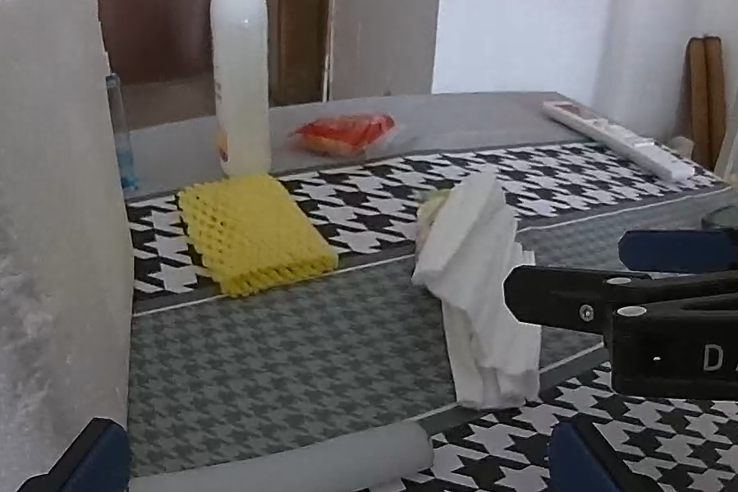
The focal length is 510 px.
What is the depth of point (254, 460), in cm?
17.1
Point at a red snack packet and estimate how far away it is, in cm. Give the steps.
Position in the image: (336, 137)
Endpoints: (296, 141), (390, 131)
Size in the image = √((390 - 296)² + (141 - 131)²) = 95 px
True size ≈ 7.8 cm
Distance = focal length · true size / size in the image = 510 · 7.8 / 95 = 41.9 cm
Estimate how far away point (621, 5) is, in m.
1.443
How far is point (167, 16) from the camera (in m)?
3.223
